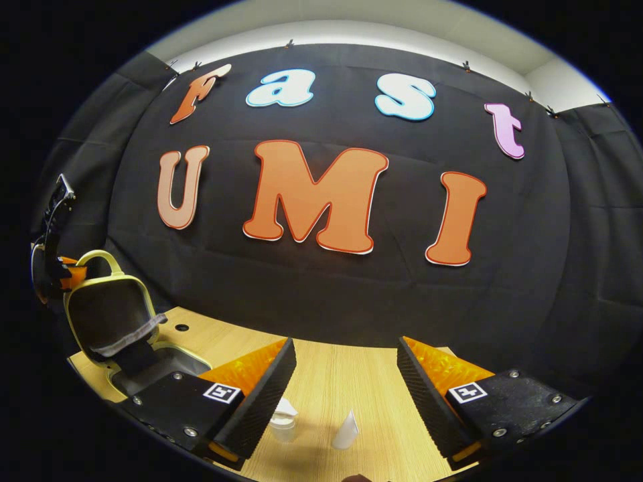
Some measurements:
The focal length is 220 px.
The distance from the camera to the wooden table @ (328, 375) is 48.3 cm.
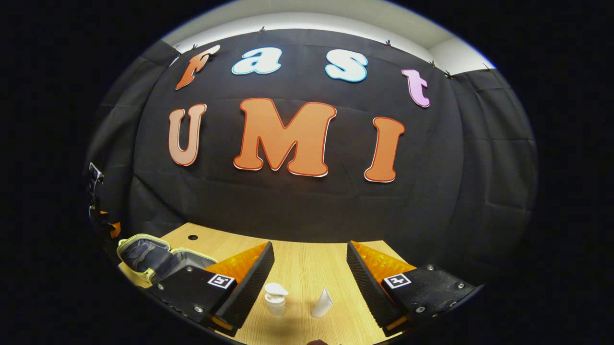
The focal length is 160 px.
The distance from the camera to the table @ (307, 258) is 54.8 cm.
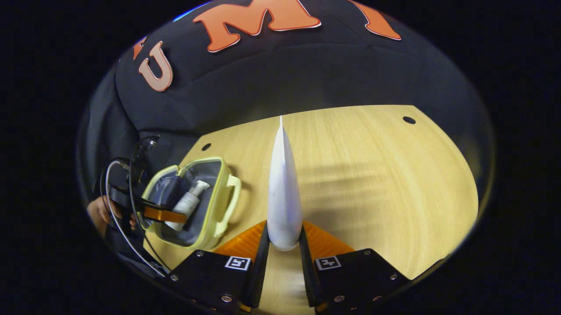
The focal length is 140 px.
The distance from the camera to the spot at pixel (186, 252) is 22.7 cm.
